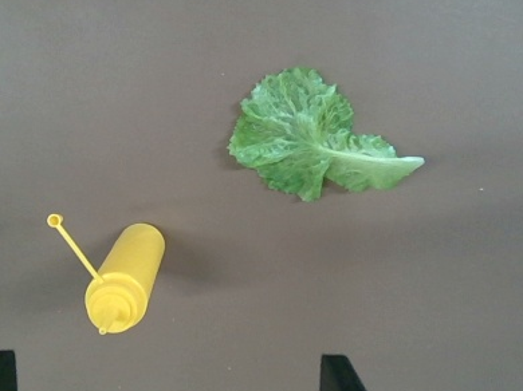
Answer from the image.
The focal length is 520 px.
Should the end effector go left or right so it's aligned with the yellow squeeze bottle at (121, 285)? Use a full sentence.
To line up with the yellow squeeze bottle at (121, 285), the gripper must shift left.
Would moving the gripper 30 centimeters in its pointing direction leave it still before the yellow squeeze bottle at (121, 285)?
nope
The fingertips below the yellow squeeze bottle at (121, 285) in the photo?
Yep.
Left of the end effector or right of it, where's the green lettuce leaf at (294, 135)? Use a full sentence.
In the photo, the green lettuce leaf at (294, 135) is found to the right of the gripper.
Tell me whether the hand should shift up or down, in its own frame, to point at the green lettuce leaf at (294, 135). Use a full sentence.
To aim directly at the green lettuce leaf at (294, 135), the end effector must shift, in its own frame, up.
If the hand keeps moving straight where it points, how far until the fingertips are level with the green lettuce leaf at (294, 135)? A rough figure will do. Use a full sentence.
The forward distance from the fingertips along the gripper's pointing direction to the green lettuce leaf at (294, 135) is 33 centimeters.
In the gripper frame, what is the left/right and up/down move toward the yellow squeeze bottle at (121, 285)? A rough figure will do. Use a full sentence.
To center the yellow squeeze bottle at (121, 285) on the tool axis, the gripper moves 5 centimeters to the left and 5 centimeters down.
